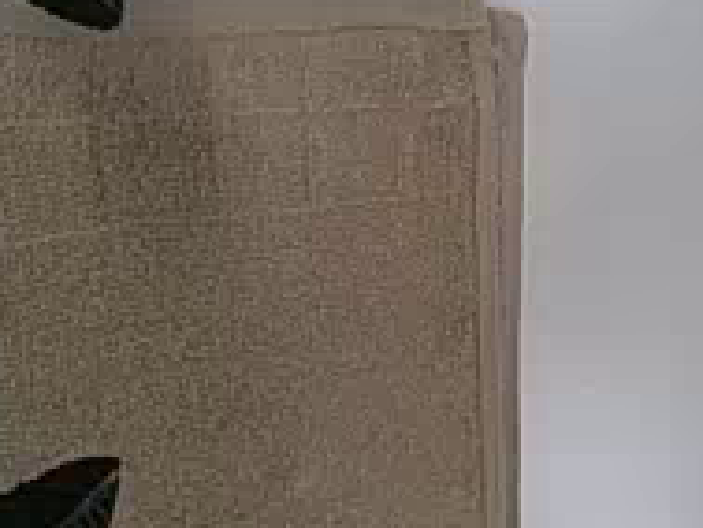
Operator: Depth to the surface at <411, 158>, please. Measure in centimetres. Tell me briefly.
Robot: 26.6 centimetres from the camera.
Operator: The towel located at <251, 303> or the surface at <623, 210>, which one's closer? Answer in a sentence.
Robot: It's the towel located at <251, 303>.
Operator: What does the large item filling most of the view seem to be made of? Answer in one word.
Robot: Fabric
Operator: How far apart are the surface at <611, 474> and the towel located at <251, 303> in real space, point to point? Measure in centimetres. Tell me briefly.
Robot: ~16.9 centimetres
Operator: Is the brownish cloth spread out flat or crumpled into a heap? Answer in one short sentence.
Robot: It is lying flat.
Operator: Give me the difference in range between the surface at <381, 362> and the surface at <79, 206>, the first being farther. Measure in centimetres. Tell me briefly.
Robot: by 4.0 centimetres
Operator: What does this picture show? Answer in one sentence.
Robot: A brownish-beige towel-like cloth with a hemmed edge lies on a pale surface, with two dark pointed gripper tips visible at the left.
